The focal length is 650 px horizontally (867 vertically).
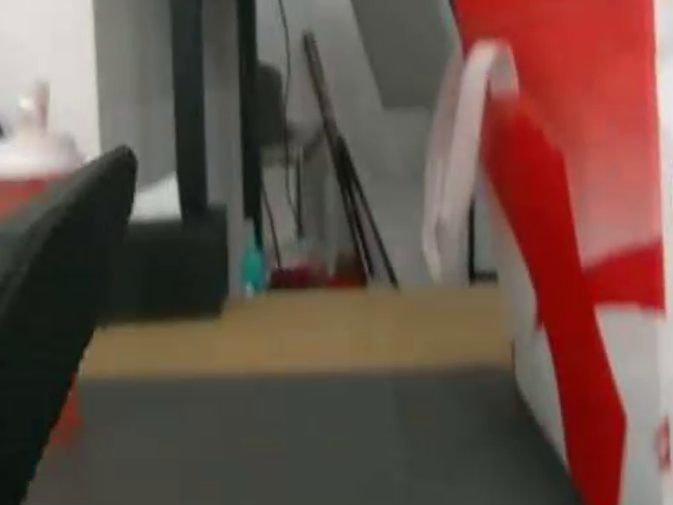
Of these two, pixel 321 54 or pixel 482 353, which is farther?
pixel 321 54

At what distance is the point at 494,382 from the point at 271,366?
0.228 metres

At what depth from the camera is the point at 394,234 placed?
334.8cm

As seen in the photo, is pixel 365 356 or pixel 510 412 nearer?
pixel 510 412

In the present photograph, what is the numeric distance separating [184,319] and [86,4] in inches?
14.04

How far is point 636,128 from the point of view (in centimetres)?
33.4

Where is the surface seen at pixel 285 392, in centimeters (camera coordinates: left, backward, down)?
(4.9, -63.6, 9.9)

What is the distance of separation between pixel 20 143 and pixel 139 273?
1.019 feet

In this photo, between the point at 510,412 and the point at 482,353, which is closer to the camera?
the point at 510,412

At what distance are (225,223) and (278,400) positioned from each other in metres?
0.286

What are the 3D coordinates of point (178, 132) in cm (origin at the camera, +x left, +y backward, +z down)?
(25.5, -104.4, -14.6)

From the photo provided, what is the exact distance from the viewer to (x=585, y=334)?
375 mm

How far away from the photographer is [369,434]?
55.2 cm

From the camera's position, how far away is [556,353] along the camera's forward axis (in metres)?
0.406

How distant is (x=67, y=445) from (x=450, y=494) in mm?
313

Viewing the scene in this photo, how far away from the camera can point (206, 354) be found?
0.731 m

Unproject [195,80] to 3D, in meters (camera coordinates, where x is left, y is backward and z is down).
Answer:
(0.224, -1.023, -0.206)

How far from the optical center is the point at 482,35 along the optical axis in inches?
15.92

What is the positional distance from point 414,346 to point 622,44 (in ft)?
1.439

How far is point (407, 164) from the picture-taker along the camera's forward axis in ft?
10.764

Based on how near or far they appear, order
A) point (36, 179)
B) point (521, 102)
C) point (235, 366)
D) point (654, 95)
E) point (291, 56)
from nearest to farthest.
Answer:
point (654, 95) → point (521, 102) → point (36, 179) → point (235, 366) → point (291, 56)

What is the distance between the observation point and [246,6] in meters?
1.439

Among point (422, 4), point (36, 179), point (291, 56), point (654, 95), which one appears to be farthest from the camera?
point (291, 56)
